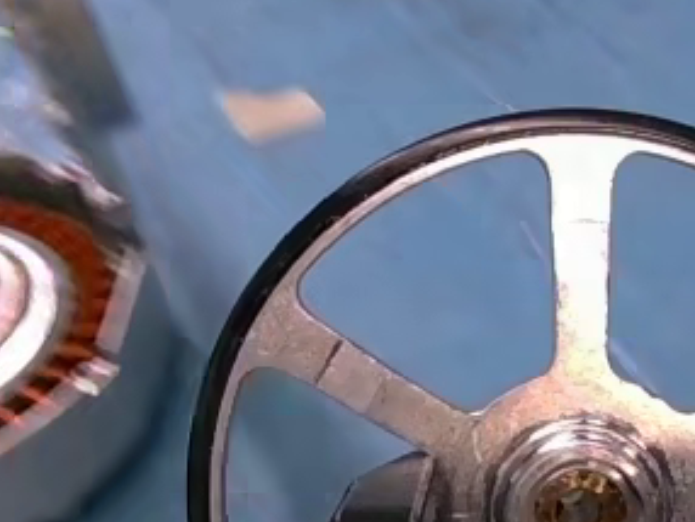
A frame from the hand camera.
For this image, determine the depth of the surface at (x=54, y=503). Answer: The surface at (x=54, y=503) sits about 18.3 cm away.
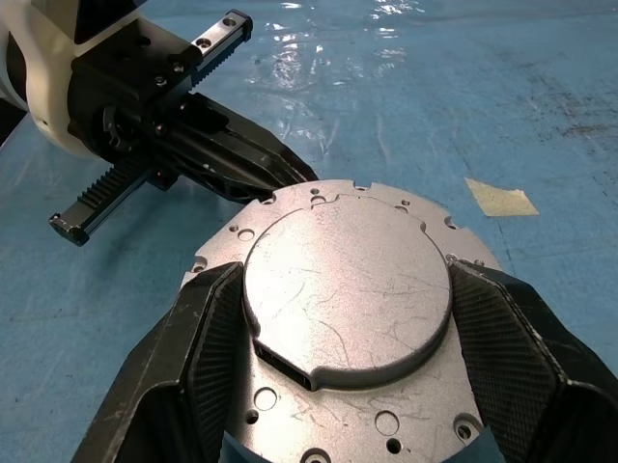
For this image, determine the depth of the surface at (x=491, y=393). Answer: The surface at (x=491, y=393) sits about 7.8 cm away.
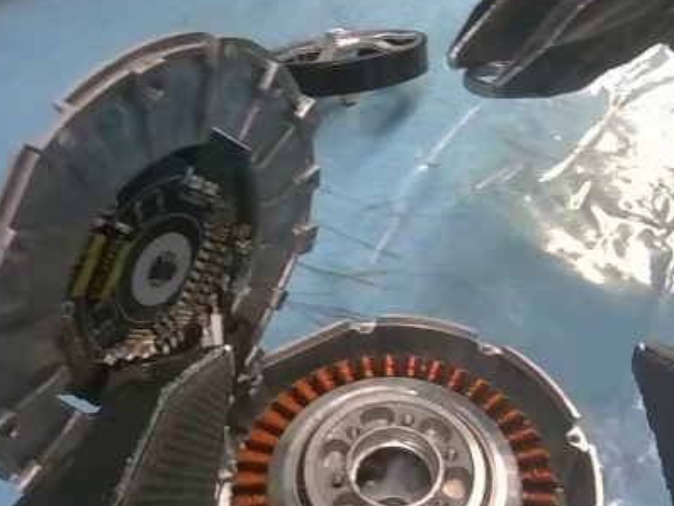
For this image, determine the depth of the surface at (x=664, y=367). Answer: The surface at (x=664, y=367) sits about 9.4 cm away.
